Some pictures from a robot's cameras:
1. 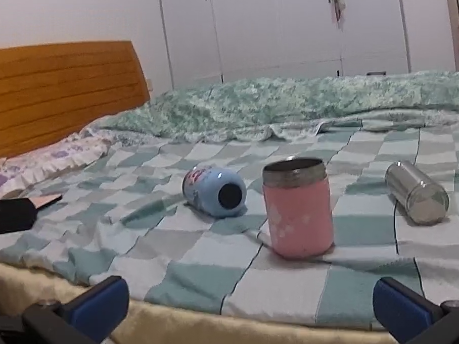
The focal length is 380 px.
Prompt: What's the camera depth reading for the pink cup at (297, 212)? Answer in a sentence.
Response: Its depth is about 43.9 cm.

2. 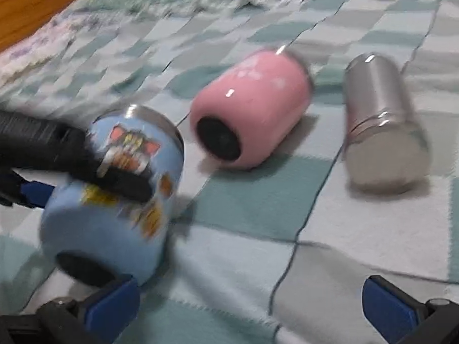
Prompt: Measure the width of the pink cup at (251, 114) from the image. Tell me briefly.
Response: Maybe 7.9 cm.

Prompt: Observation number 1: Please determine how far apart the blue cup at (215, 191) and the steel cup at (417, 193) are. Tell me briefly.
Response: Just about 31.7 cm.

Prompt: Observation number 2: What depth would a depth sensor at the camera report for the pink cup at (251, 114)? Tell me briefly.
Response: 29.2 cm, roughly.

